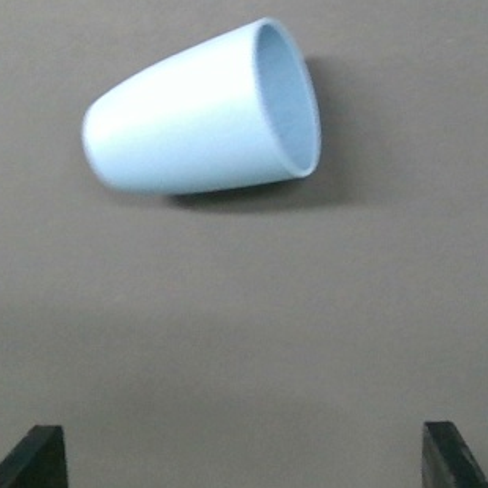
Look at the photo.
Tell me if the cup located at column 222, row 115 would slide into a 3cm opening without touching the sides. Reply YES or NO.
NO
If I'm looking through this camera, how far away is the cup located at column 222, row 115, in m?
0.268m.
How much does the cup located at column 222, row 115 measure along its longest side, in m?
around 0.119m
